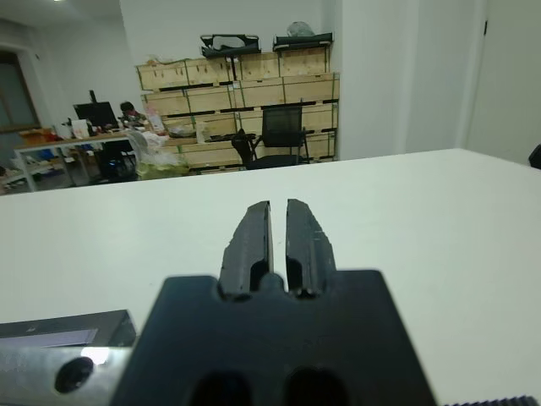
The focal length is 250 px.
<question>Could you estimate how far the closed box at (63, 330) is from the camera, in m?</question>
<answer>0.171</answer>
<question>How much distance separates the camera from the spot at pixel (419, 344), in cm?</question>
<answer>16.9</answer>
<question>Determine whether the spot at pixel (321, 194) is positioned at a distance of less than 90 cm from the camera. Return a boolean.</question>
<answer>True</answer>
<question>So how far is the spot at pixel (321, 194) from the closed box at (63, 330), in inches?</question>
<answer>15.2</answer>
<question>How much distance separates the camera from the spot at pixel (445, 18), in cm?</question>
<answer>236.3</answer>
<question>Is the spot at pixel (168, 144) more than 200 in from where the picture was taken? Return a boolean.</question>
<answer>False</answer>
